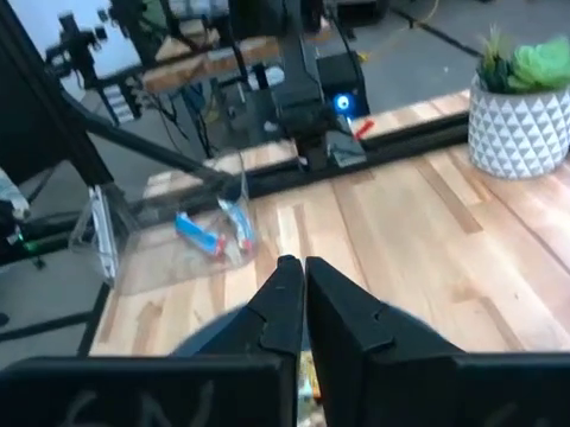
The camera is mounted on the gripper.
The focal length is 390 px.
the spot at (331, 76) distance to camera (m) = 2.0
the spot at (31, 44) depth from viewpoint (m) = 0.5
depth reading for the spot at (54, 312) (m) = 1.8
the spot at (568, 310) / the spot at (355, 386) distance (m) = 0.4
